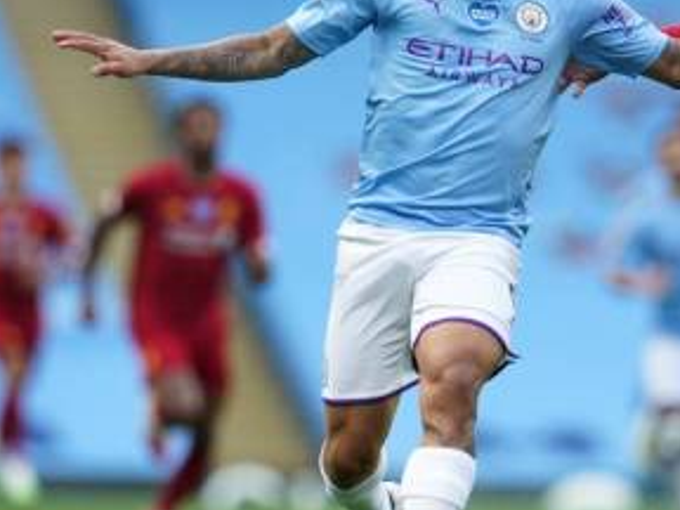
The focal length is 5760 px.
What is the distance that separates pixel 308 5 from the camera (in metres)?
19.0

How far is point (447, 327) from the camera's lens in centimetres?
1811

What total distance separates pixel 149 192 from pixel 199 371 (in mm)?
1245

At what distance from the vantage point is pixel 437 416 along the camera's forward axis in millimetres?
17860

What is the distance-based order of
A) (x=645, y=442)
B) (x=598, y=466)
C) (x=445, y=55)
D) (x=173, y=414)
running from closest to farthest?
1. (x=445, y=55)
2. (x=173, y=414)
3. (x=645, y=442)
4. (x=598, y=466)

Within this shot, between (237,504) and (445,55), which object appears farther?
(237,504)

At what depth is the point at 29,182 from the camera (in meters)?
56.4

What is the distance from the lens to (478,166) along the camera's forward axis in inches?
737

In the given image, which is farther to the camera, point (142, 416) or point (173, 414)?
point (142, 416)

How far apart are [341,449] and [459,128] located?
1368 millimetres

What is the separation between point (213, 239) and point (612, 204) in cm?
2479

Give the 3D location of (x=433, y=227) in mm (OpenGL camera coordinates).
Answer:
(303, 88, -18716)

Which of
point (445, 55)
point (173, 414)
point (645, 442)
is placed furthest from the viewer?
point (645, 442)

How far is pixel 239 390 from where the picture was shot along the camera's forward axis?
187 ft

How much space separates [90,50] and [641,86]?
4319 cm

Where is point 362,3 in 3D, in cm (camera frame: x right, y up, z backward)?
(7, 82, -1890)

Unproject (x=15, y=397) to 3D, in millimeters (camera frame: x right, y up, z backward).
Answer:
(-2610, -1149, -46416)

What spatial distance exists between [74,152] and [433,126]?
4213 centimetres

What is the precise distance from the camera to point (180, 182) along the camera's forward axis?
114 feet

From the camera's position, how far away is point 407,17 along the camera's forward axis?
61.7ft

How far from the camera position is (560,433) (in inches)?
2195

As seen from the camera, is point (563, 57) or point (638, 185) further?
point (638, 185)

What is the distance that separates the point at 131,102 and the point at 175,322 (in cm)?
2775
